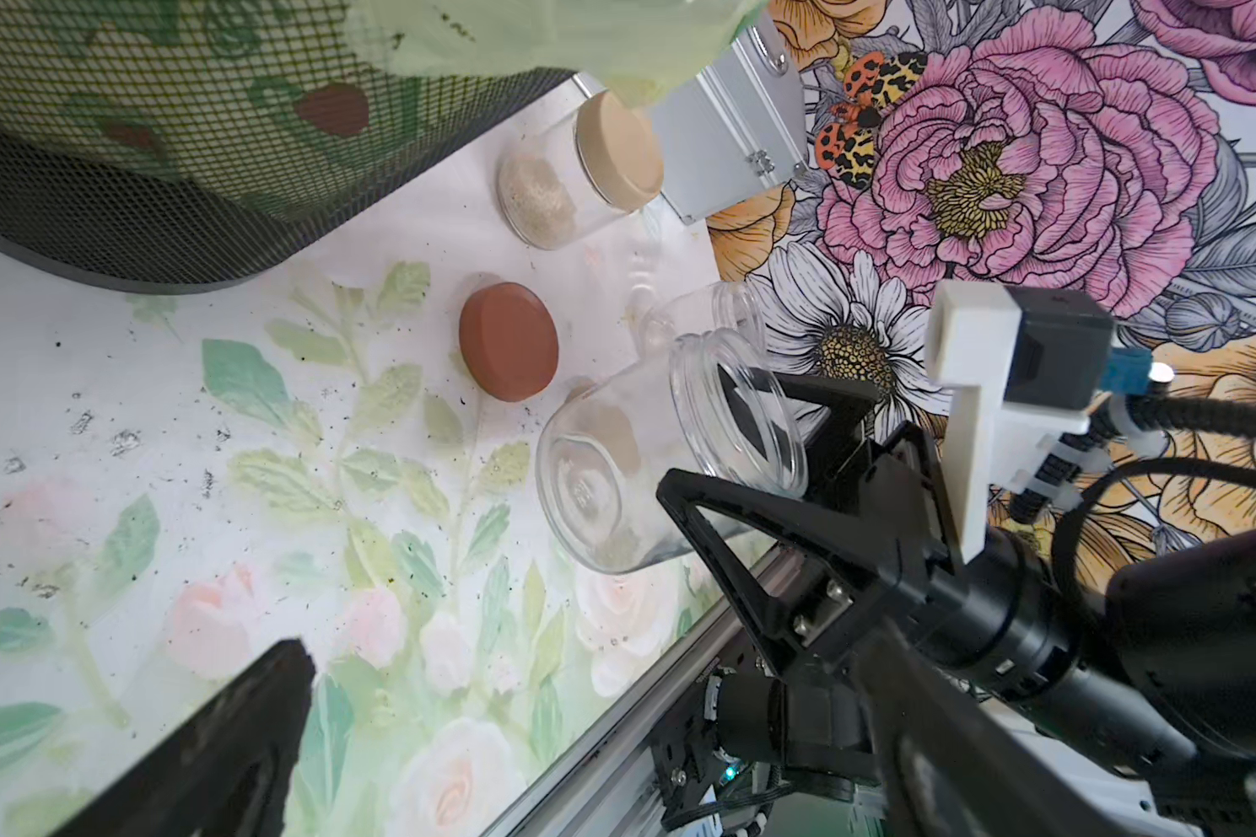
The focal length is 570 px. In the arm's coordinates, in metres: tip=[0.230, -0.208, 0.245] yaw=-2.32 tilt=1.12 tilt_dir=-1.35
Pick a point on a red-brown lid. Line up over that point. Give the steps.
Red-brown lid: at (507, 342)
Where the gripper would land: (165, 622)
Offset right in the image ≈ 0.165 m
Offset up in the image ≈ 0.166 m
Image right, in the arm's axes = (cos(yaw), sin(yaw)) = (cos(-2.32), sin(-2.32)) = (-0.681, -0.732)
Image up, in the arm's axes = (-sin(yaw), cos(yaw)) = (0.732, -0.681)
Move = offset right * image right + offset up * image up = 0.165 * (-0.681, -0.732) + 0.166 * (0.732, -0.681) = (0.009, -0.234) m
Goal = tip + move = (0.230, -0.208) + (0.009, -0.234) = (0.239, -0.442) m
Distance to move = sqrt(0.009^2 + (-0.234)^2) = 0.234 m
Already lined up (within 0.02 m)? 0.234 >= 0.02, so no
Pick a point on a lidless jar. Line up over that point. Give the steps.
Lidless jar: at (617, 477)
Where the gripper would land: (165, 622)
Offset right in the image ≈ 0.122 m
Offset up in the image ≈ 0.056 m
Image right, in the arm's axes = (cos(yaw), sin(yaw)) = (cos(-2.32), sin(-2.32)) = (-0.681, -0.732)
Image up, in the arm's axes = (-sin(yaw), cos(yaw)) = (0.732, -0.681)
Move = offset right * image right + offset up * image up = 0.122 * (-0.681, -0.732) + 0.056 * (0.732, -0.681) = (-0.042, -0.127) m
Goal = tip + move = (0.230, -0.208) + (-0.042, -0.127) = (0.188, -0.335) m
Distance to move = sqrt((-0.042)^2 + (-0.127)^2) = 0.134 m
Already lined up (within 0.02 m)? 0.134 >= 0.02, so no
